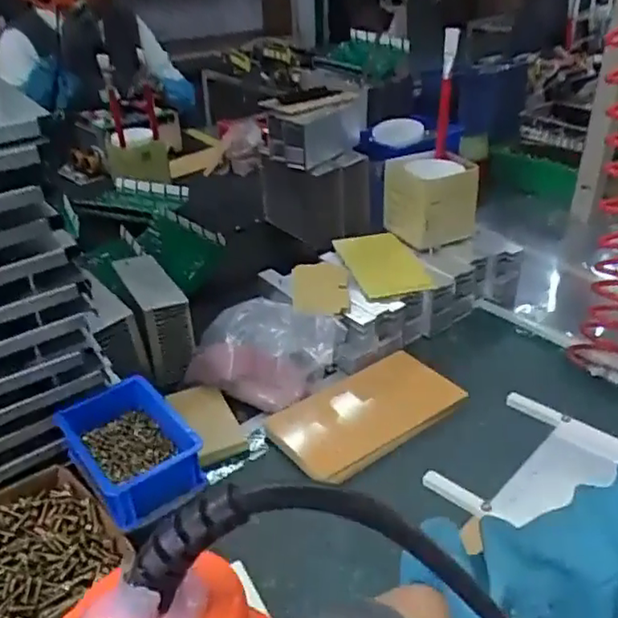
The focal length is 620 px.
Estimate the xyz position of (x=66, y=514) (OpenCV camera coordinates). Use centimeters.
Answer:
(-23.8, 20.1, 61.1)

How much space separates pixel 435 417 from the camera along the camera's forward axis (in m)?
0.747

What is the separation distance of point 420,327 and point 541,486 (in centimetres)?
33.8

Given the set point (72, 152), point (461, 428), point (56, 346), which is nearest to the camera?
point (56, 346)

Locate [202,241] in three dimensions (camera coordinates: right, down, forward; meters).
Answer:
(-0.186, -0.119, 1.088)

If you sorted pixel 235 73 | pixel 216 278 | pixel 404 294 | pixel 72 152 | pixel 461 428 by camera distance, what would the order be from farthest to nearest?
pixel 235 73, pixel 72 152, pixel 216 278, pixel 404 294, pixel 461 428

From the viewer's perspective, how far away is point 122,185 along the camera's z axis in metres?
1.414

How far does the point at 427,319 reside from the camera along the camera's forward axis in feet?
2.929

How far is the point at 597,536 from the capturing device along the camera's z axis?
303 millimetres

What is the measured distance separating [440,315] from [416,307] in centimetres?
4.9

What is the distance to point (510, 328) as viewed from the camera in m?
0.904

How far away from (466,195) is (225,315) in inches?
16.33

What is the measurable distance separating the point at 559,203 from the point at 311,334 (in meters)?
0.767

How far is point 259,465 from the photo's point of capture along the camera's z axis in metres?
0.698

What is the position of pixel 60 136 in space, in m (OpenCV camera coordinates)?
(-0.630, -0.436, 1.577)

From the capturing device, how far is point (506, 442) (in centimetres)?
71.2

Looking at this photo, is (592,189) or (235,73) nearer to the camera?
(592,189)

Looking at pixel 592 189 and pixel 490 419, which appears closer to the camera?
pixel 490 419

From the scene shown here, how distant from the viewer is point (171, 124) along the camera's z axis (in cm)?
165.1

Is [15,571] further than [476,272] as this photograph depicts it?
No

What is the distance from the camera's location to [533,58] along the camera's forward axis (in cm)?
165.0

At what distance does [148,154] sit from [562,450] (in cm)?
107.3

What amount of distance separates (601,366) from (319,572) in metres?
0.463
